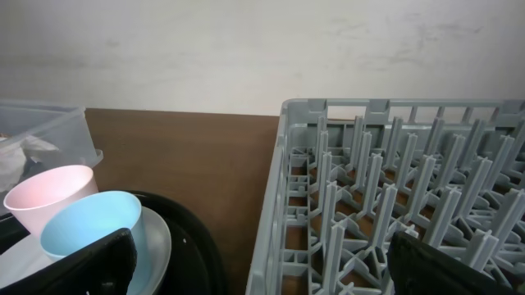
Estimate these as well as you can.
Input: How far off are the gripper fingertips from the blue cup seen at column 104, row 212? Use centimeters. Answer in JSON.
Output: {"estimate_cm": 22.3}
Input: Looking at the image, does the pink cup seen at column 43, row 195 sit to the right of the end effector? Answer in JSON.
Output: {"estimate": false}
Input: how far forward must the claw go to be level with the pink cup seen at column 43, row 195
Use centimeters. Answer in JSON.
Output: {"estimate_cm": 16.2}
